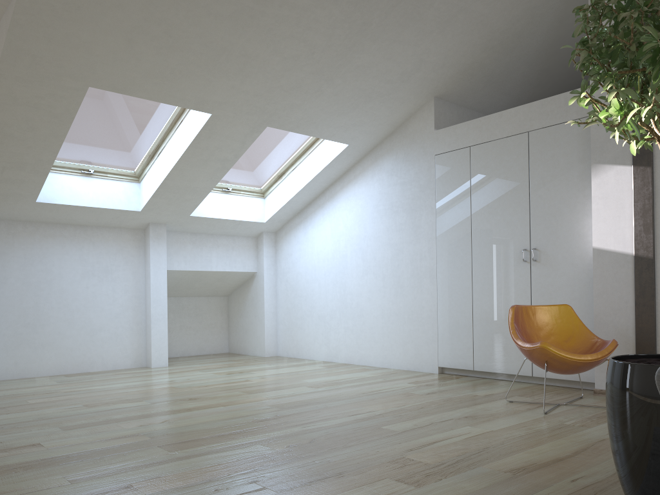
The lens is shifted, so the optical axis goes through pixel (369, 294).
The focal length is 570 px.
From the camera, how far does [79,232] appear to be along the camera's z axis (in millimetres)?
6401

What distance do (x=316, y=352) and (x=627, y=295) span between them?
4064 mm

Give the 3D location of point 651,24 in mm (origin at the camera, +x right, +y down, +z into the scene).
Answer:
(929, -893, 1887)

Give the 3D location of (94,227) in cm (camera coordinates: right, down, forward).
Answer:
(-313, -76, 651)

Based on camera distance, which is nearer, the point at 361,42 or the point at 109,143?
the point at 361,42

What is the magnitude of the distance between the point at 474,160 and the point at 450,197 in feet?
1.42

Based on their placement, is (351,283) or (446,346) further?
(351,283)

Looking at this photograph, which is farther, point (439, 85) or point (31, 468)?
point (439, 85)

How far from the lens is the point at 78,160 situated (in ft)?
19.5

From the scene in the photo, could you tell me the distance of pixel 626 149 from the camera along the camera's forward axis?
14.1ft

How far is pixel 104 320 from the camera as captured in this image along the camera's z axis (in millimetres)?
6564

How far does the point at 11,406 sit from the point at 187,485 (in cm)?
276

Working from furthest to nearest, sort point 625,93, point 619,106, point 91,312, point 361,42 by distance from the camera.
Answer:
point 91,312, point 361,42, point 619,106, point 625,93

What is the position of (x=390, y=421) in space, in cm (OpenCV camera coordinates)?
(13, 81, 366)

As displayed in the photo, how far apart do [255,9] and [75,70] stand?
1.43m

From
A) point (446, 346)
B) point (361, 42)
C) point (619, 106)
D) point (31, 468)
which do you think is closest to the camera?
point (619, 106)

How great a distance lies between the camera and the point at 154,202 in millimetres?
6377

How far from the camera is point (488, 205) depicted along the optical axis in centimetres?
540

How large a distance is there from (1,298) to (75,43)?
308 cm

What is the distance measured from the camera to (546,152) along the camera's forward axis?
4956 millimetres

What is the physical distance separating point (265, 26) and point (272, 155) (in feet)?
8.11

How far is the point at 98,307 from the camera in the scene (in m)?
6.52

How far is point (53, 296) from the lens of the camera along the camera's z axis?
6.21 metres
